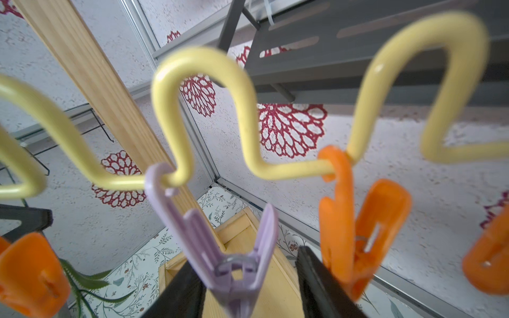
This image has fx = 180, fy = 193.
Operator: Tell me the sideways distance I'd have to cover to line up with the lilac clothespin.
Robot: 1.6 centimetres left.
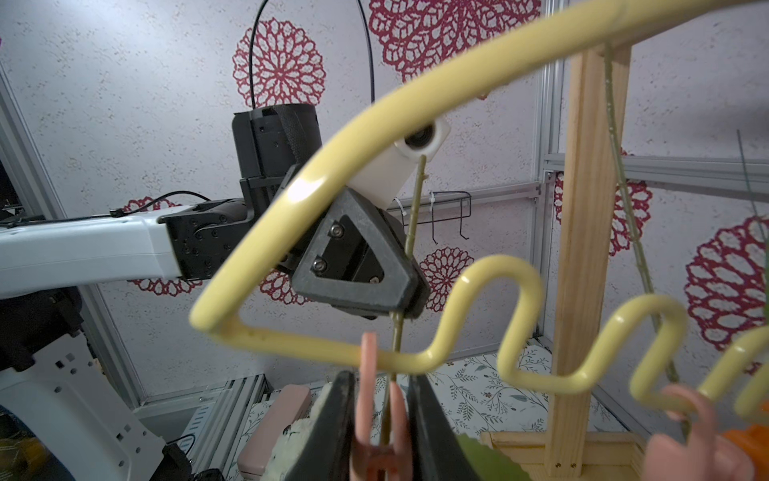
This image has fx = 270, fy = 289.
Operator: Tell me the sideways distance I'd have to cover to line up with the stem at (396, 316).
Robot: 0.7 centimetres right.
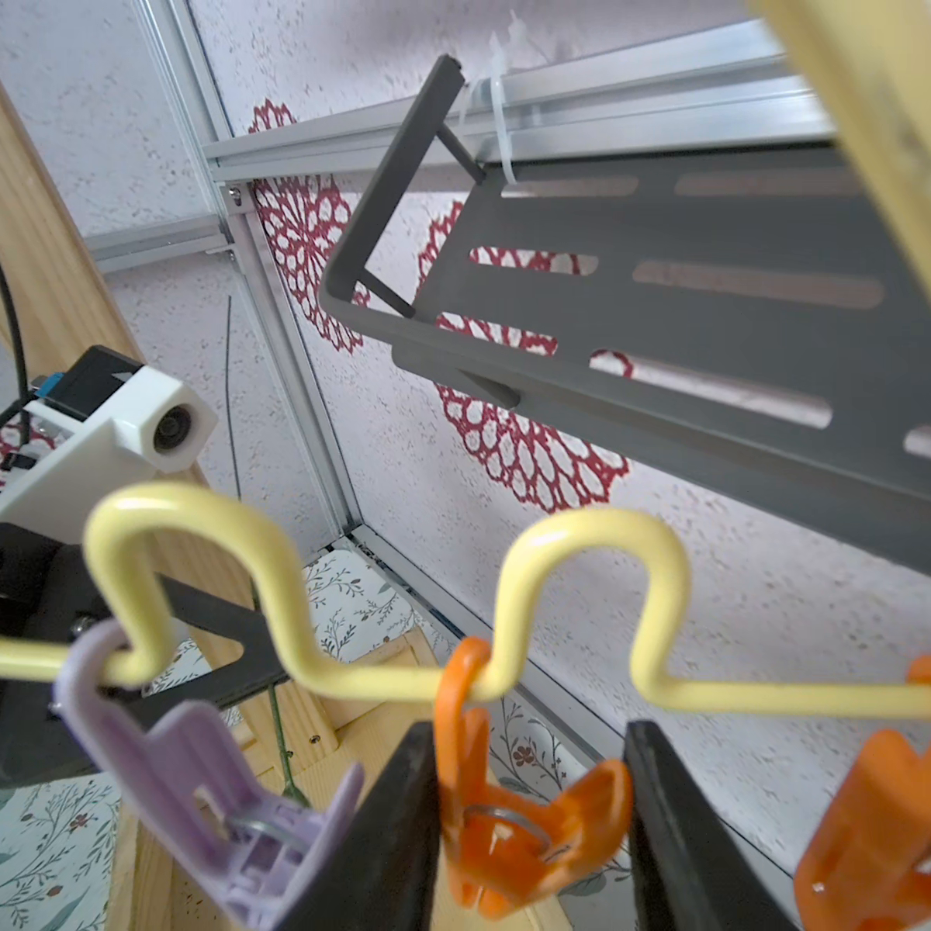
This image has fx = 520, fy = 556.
Operator: Tell me the sideways distance I'd have to cover to line up with the orange clothespin at (520, 848).
Robot: 0.3 centimetres left.
